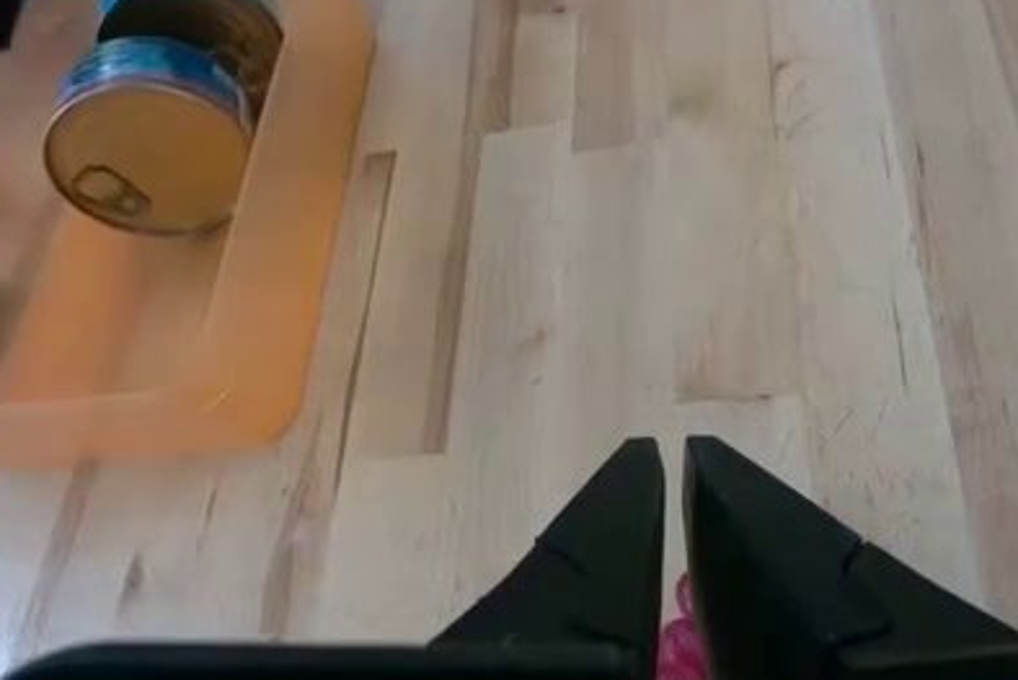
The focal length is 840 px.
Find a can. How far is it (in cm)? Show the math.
Pixel: (151, 127)
Endpoints: (126, 227), (172, 42)
Size in pixels = sqrt((172 - 126)**2 + (227 - 42)**2) = 191 px
Real size ~ 8.9 cm
Distance = focal length * real size / size in pixels = 840 * 8.9 / 191 = 39.1 cm
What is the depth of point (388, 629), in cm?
28.6
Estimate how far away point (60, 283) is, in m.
0.414
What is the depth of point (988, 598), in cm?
24.2
